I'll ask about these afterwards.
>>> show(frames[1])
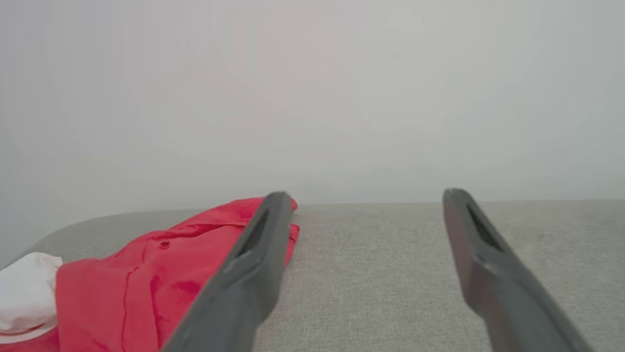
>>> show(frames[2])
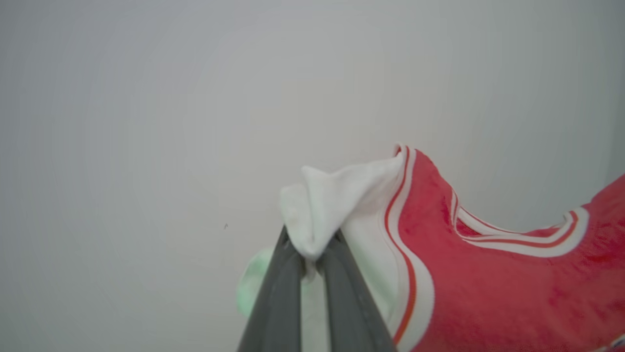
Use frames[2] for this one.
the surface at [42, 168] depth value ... 10.9 inches
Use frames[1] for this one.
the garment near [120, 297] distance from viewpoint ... 11.3 inches
